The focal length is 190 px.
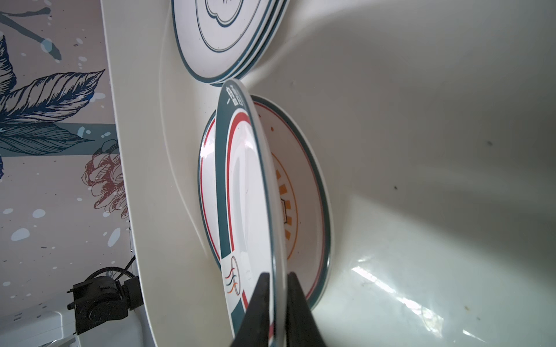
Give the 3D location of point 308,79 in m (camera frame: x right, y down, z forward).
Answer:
(0.023, -0.062, 0.141)

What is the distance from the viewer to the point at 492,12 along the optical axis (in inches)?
3.05

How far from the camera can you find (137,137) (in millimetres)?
210

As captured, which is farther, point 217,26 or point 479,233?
point 217,26

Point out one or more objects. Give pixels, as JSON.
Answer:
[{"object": "sunburst plate", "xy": [303, 180]}]

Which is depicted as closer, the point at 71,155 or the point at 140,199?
the point at 140,199

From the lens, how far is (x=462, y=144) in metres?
0.088

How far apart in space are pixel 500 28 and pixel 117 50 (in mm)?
288

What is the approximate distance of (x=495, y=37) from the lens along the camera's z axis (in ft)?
0.254

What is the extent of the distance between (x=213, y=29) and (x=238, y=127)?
11.6 centimetres

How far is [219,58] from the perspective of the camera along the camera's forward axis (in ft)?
0.607

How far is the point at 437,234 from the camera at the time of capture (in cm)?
9.9

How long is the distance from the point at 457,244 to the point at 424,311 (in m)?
0.041

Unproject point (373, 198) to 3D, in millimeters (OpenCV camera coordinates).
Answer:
(59, 16, 119)

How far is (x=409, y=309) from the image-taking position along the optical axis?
0.365 ft

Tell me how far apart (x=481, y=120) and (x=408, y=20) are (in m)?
0.056

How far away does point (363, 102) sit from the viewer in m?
0.116

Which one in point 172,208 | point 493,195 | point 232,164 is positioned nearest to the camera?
point 493,195
